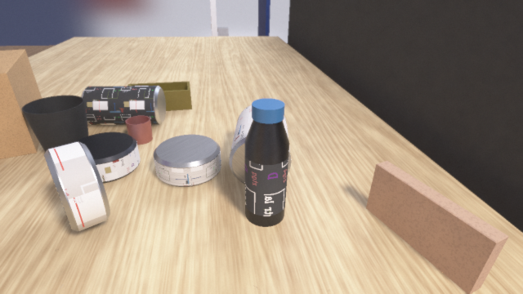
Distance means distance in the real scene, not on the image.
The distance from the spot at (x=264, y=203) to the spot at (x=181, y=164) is 118 millimetres.
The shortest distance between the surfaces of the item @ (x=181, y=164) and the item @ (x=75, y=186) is 70 millimetres.
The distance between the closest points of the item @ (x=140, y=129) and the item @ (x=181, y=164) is 67 millimetres.
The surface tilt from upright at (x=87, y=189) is 23 degrees.
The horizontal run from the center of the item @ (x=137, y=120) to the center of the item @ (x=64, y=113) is 102 millimetres.
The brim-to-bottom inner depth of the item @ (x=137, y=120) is 32 millimetres.
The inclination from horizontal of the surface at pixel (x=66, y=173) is 40 degrees.
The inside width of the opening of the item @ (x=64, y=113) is 71 millimetres.
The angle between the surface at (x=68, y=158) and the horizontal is 19 degrees.
